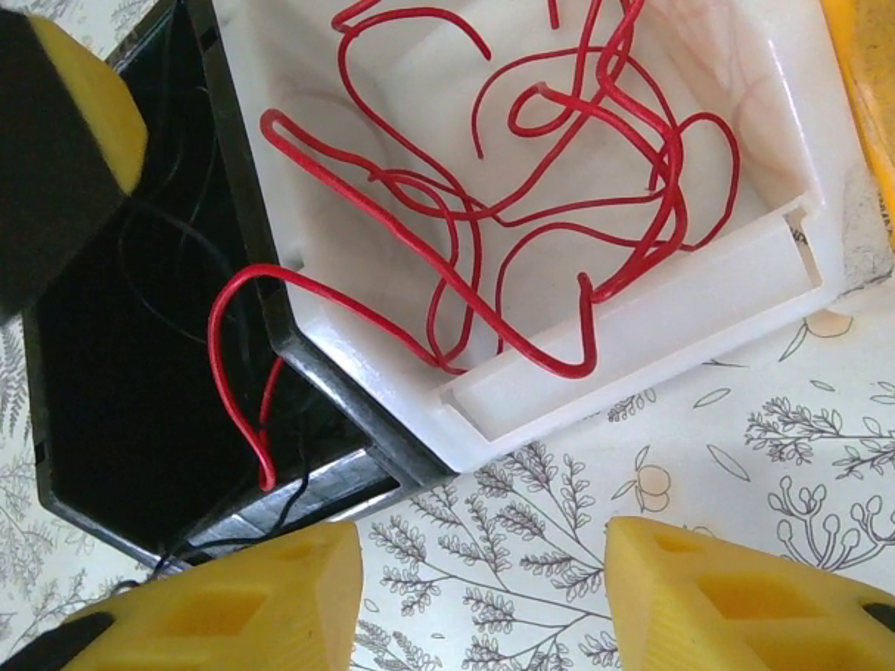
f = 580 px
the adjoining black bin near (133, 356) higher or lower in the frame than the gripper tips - Higher
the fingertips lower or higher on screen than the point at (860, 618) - Higher
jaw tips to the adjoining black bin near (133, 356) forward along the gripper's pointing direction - 13.0 centimetres
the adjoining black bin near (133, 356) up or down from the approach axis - Down
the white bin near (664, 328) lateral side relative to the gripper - Right
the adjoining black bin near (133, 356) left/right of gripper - Left
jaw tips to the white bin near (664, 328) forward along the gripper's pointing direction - 5.4 centimetres
